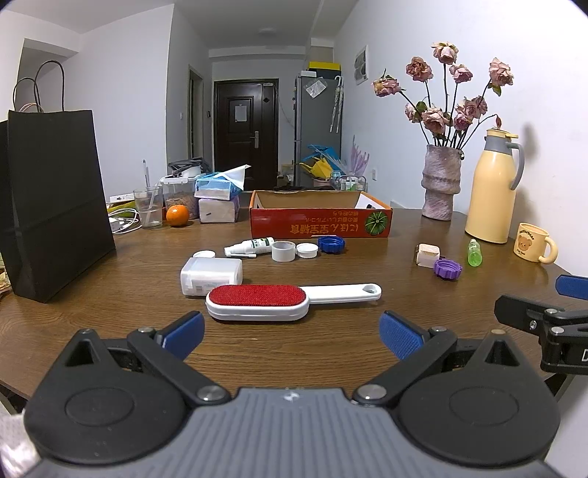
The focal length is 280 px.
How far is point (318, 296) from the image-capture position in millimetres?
354

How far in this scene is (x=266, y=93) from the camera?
4347 mm

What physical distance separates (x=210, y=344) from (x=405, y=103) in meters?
1.734

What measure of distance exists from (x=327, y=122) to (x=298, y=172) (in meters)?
0.701

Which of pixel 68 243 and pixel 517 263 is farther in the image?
pixel 517 263

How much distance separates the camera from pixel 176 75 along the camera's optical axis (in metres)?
2.569

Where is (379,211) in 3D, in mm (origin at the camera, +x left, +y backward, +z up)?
(-195, -602, 77)

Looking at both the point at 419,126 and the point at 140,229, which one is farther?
the point at 419,126

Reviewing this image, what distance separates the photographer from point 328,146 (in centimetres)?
316.0

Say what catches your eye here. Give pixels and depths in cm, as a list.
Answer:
- white boxy plastic case (211,276): 37.0 cm
- open red cardboard box (320,221): 59.7 cm
- table (349,349): 28.7 cm
- lint brush (257,302): 32.6 cm

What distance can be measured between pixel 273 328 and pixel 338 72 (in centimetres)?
343.6

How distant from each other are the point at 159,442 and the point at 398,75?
78.23 inches

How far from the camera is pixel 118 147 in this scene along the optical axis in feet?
8.077

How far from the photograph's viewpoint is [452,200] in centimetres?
78.5

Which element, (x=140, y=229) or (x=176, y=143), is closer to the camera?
(x=140, y=229)

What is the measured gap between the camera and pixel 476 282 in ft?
1.378

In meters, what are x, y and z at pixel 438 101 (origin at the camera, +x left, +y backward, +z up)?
(-0.731, -1.101, 0.718)

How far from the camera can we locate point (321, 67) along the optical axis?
2.898 metres
